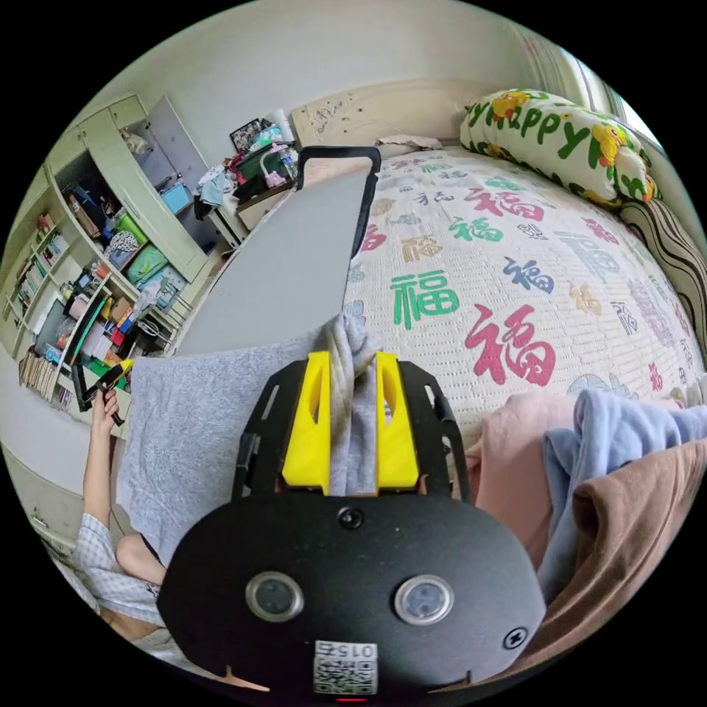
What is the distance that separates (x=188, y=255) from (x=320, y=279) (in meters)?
2.587

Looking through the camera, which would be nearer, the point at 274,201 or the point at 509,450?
the point at 509,450

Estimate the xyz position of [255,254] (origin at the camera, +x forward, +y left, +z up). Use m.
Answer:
(0.607, 0.339, 0.359)

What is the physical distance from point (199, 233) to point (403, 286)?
3132 mm

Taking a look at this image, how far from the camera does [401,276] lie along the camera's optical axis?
34.8 cm

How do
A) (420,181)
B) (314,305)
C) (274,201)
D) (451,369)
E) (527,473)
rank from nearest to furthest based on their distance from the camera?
1. (527,473)
2. (451,369)
3. (314,305)
4. (420,181)
5. (274,201)

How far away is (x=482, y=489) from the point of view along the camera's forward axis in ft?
0.445

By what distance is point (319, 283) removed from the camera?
0.381 m

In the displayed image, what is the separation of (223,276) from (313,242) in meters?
0.363

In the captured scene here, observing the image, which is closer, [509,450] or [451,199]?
[509,450]

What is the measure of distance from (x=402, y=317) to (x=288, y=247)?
0.442 metres

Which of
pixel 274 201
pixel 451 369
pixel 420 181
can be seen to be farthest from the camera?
pixel 274 201

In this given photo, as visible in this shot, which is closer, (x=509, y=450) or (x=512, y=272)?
(x=509, y=450)

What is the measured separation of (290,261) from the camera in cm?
47.9

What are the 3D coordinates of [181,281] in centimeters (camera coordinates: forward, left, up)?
(182.5, 203.7, 91.8)

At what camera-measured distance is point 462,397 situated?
223mm

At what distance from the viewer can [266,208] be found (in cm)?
137.1

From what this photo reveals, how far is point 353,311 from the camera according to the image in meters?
0.336

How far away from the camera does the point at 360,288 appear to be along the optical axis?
0.364m

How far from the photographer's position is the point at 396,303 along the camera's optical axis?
32.1 centimetres

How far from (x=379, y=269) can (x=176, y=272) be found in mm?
2644

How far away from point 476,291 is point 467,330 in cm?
8.0

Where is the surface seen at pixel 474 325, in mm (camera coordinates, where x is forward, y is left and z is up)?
(258, -164, 48)
